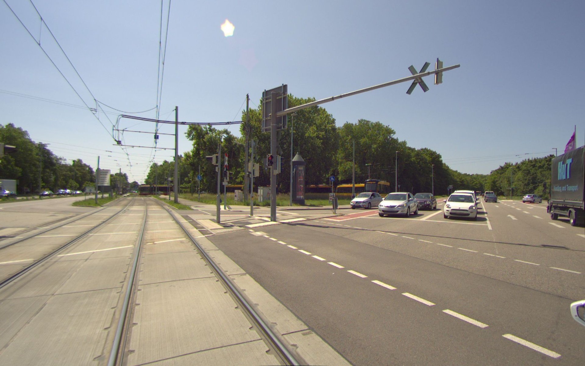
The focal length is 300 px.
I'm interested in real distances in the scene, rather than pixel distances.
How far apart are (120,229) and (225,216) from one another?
6.02 metres

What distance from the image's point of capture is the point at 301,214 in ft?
60.4

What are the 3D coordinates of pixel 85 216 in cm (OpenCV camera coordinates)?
(-1104, 160, 1581)

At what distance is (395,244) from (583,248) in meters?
5.18

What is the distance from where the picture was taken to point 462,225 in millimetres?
13075

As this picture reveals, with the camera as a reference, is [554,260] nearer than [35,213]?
Yes

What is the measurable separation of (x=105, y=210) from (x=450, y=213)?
22045 mm

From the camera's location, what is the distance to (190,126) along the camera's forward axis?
5154 cm

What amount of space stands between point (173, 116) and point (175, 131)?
4.93 feet

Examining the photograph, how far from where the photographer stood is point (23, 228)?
11.0 m

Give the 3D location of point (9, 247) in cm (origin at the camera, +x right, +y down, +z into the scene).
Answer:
(-737, 153, 775)

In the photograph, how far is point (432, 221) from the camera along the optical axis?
14453 mm

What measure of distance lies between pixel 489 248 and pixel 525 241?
2306mm

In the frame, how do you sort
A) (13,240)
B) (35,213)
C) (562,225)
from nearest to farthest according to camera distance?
(13,240) < (562,225) < (35,213)

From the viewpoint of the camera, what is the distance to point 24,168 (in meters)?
76.1

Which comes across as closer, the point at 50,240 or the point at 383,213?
the point at 50,240

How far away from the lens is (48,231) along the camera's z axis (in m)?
10.3

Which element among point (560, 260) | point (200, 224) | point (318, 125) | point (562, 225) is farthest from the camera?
point (318, 125)

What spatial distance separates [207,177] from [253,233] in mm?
48293

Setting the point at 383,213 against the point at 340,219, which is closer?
the point at 340,219

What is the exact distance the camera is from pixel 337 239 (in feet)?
29.3

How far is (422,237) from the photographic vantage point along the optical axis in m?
9.46

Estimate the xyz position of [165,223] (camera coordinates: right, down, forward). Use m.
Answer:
(-5.63, 1.60, 13.03)
